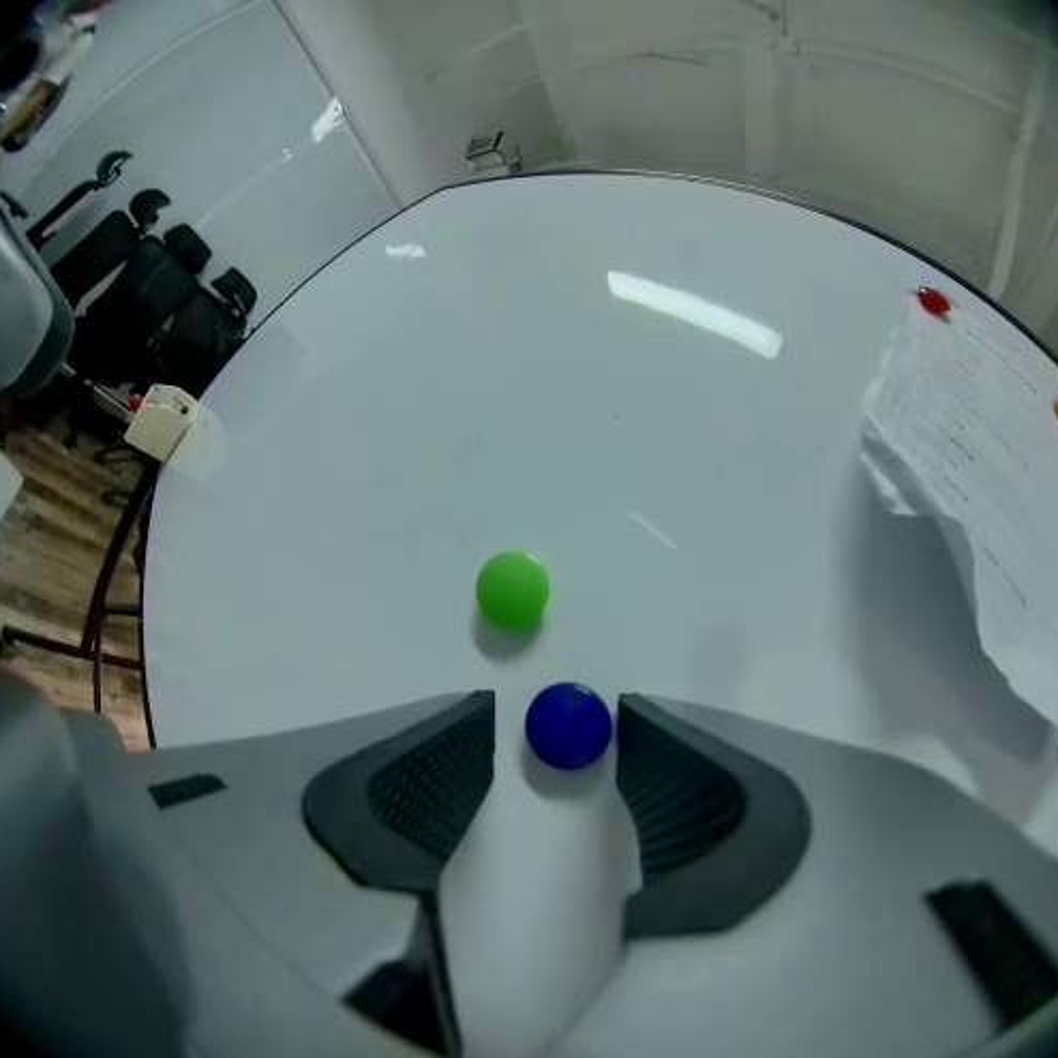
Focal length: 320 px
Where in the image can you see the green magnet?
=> (512, 592)
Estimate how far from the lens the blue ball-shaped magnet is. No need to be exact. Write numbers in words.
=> Four inches
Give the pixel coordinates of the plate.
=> Not in the image
